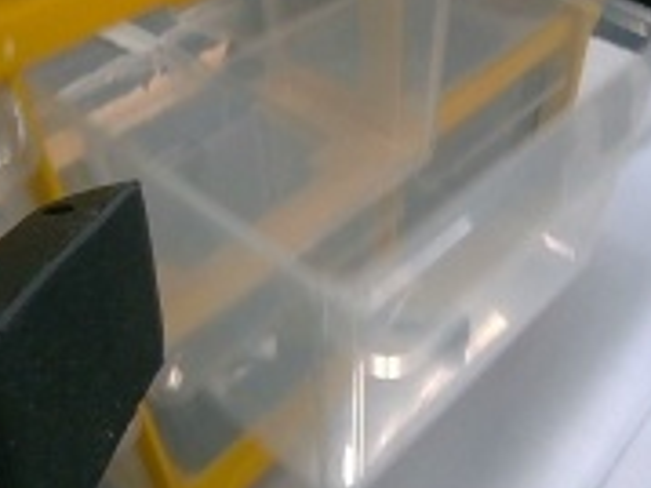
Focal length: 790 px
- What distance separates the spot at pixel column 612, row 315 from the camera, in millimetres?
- Roughly 377 mm.
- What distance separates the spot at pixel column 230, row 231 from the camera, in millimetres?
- Roughly 137 mm.
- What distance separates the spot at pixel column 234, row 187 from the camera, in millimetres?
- Roughly 213 mm.
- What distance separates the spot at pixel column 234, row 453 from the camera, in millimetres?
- Roughly 304 mm.
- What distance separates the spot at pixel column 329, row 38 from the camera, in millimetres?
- Roughly 205 mm.
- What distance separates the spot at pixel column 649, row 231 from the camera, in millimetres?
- Roughly 420 mm.
